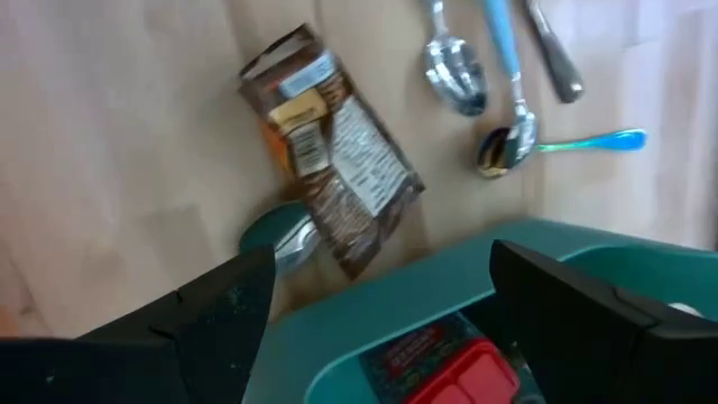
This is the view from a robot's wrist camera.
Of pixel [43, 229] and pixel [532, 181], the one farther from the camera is pixel [532, 181].
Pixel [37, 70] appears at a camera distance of sixteen centimetres.
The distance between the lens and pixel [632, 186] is thirty centimetres.
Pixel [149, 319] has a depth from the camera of six centimetres.
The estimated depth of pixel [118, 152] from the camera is eighteen centimetres.
